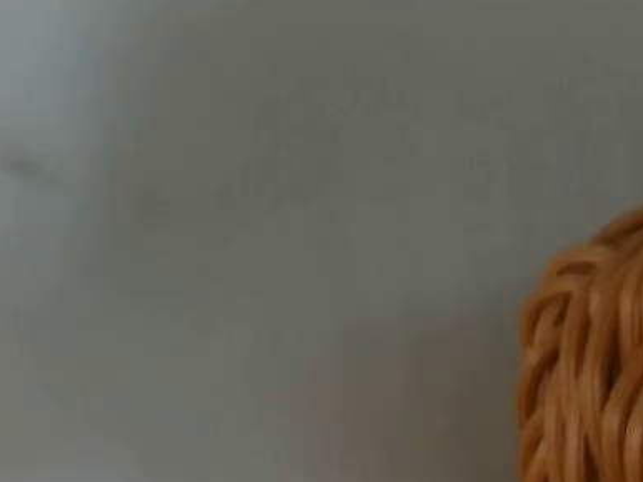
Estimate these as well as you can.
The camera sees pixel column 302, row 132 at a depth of 157 millimetres.
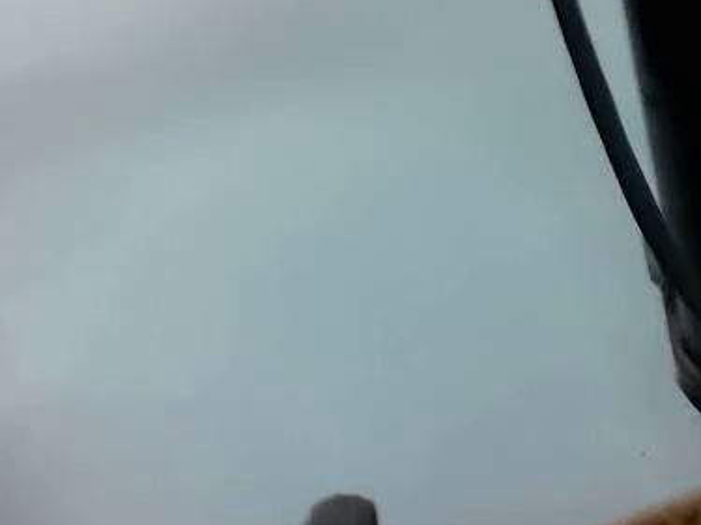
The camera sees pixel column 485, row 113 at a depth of 563 millimetres.
